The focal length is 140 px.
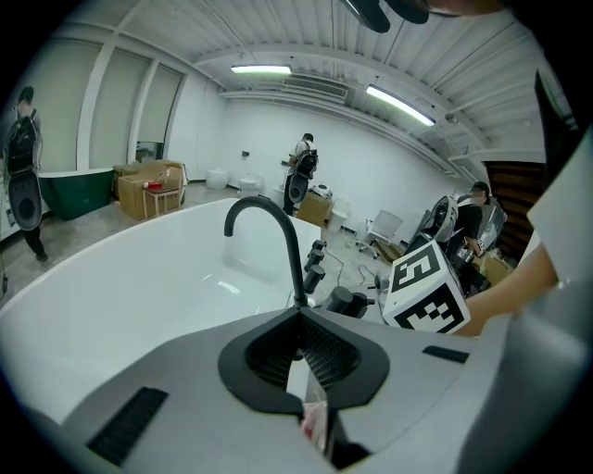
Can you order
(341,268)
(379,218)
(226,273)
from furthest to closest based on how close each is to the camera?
(379,218)
(341,268)
(226,273)

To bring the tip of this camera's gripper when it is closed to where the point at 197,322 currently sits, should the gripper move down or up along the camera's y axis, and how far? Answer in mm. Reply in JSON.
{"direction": "down", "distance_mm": 396}

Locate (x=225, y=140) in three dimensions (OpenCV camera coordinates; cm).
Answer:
(-200.0, -275.3, 323.9)

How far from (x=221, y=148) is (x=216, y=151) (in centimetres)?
22.0

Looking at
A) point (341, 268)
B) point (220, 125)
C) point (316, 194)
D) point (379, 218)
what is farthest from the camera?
point (220, 125)

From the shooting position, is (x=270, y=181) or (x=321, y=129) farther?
(x=270, y=181)

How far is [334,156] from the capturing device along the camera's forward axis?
9.683 ft

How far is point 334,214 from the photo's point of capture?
2.911 meters

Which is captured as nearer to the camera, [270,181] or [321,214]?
[321,214]

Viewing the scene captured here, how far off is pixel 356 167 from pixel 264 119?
257.6 centimetres

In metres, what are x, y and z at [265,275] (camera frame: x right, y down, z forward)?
(-0.231, 0.286, 1.009)

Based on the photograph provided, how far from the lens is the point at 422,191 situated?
2.734 metres

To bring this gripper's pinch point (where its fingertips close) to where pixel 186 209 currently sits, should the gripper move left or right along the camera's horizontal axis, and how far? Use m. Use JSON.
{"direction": "left", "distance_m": 0.614}

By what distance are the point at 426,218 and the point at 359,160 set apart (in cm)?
216.9

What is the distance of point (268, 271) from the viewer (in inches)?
40.24

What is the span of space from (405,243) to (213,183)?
5.322 metres

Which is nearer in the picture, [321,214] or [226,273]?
[226,273]

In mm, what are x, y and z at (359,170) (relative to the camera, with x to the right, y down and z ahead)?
(1496, -1570, 2947)

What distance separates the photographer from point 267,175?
3.432m

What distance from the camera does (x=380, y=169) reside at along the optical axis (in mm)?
2830

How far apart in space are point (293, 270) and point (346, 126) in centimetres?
369.4

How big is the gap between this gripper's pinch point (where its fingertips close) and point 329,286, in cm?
145.9

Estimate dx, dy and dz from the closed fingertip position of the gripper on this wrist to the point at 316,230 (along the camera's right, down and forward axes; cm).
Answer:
(13.5, -9.8, 88.2)

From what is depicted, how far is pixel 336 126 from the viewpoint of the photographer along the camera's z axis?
2.660 meters

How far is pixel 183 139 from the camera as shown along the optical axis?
2.350 m

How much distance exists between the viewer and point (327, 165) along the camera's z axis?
3060 mm

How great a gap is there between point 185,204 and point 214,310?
7.452 feet
